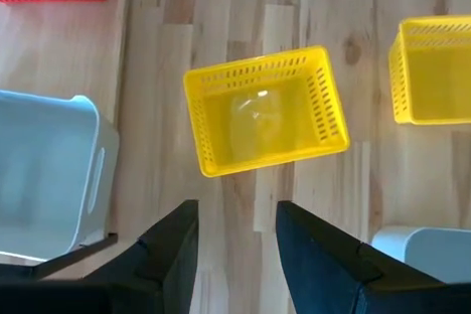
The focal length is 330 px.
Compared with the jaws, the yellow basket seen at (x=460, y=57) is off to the right.
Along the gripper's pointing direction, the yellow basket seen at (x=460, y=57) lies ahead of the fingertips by 306 mm.
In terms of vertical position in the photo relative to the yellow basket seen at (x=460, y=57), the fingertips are further down.
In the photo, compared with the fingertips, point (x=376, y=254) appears lower.
